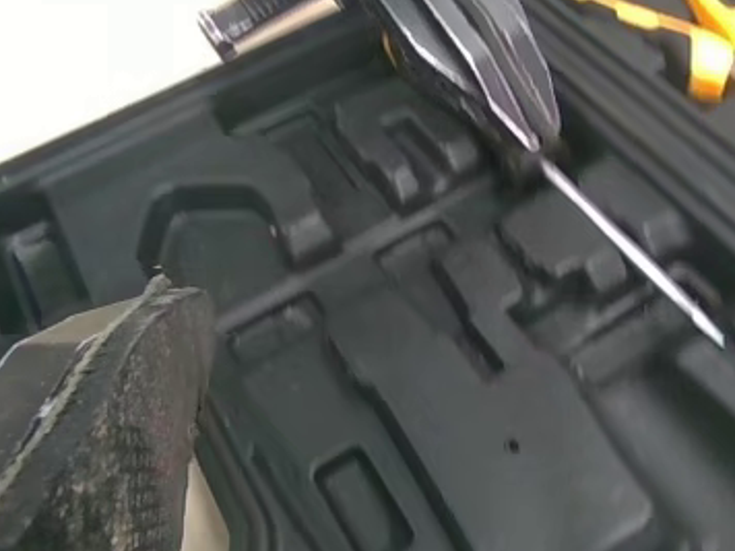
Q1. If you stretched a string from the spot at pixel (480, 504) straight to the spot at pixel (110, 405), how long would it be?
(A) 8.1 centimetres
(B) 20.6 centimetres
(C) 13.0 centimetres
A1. (C)

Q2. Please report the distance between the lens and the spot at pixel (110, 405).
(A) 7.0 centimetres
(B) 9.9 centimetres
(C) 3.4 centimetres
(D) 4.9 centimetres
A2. (A)

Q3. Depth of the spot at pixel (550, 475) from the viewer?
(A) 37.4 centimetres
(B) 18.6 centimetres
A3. (B)

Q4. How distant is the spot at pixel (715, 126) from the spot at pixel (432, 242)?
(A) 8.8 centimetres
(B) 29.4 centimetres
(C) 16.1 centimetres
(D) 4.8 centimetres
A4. (A)

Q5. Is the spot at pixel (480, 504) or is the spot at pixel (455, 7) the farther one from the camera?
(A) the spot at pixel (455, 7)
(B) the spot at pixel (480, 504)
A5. (A)

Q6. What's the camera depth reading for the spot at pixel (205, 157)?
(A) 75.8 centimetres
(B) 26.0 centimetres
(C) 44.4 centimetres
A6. (B)

